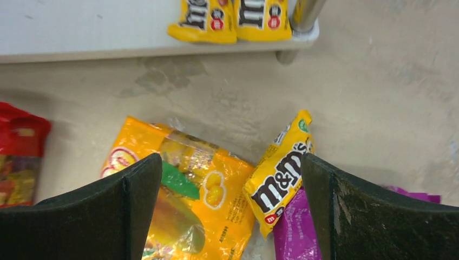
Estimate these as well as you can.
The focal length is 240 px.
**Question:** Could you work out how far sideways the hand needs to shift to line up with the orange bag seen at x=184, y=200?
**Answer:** 44 mm left or so.

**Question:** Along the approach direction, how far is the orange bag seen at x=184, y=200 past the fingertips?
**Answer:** About 5 mm along the axis.

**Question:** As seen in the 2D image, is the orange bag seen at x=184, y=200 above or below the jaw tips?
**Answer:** The orange bag seen at x=184, y=200 appears below the jaw tips in the 2D image.

